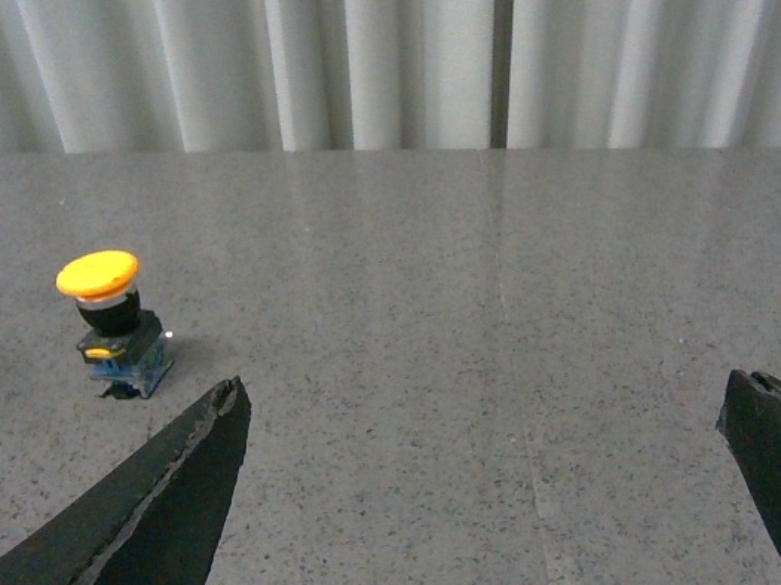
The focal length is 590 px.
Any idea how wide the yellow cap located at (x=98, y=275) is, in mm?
37 millimetres
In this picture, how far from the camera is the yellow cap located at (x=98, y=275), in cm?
30.5 centimetres
